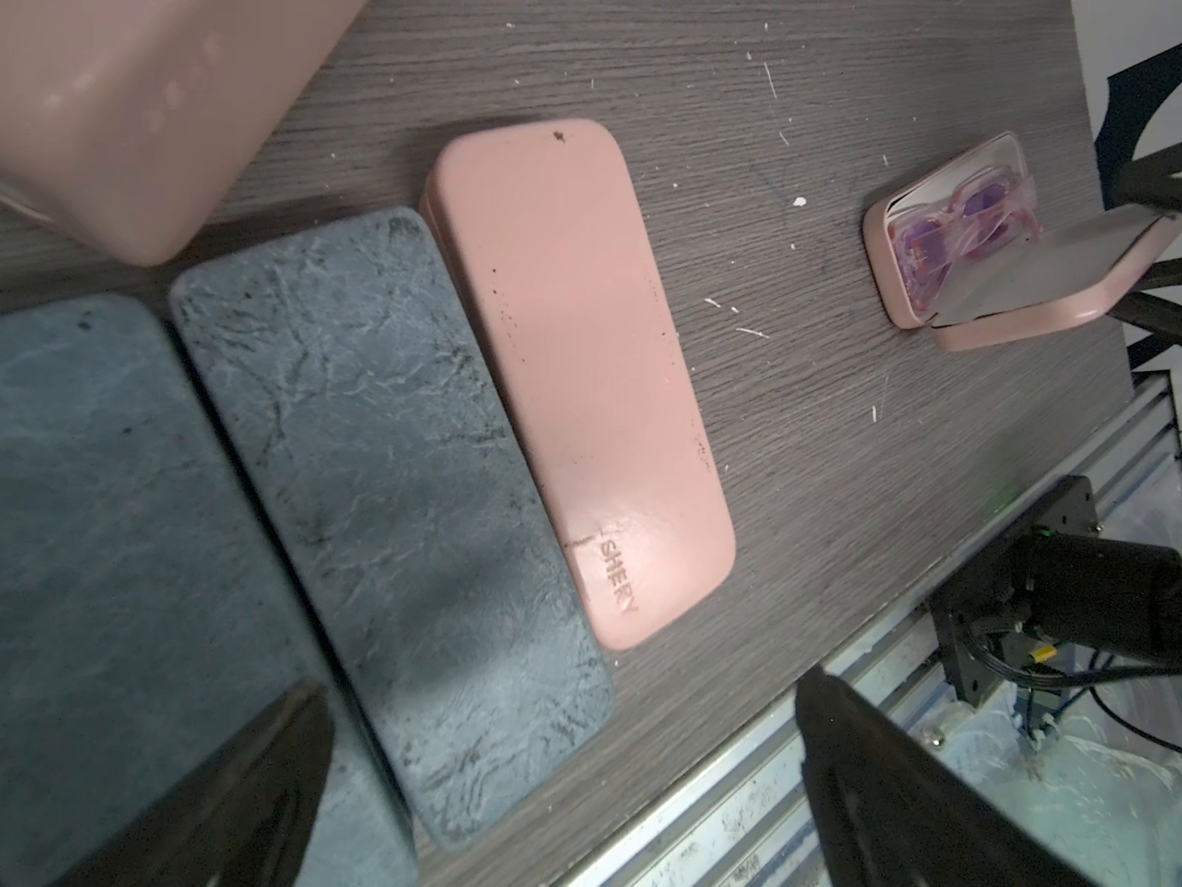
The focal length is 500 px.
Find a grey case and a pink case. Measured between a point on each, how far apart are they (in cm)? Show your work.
Grey case: pixel (325, 330), depth ≈ 12.3 cm
Pink case: pixel (532, 213), depth ≈ 15.1 cm
Offset in the image plane ≈ 6.3 cm
Depth offset = 15.1 - 12.3 = 2.8 cm
Total distance = √(offset in the image plane² + depth offset²) = √(6.3² + 2.8²) = 6.9 cm
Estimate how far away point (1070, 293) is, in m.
0.232
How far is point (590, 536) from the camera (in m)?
0.156
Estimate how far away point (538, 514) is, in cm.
14.5
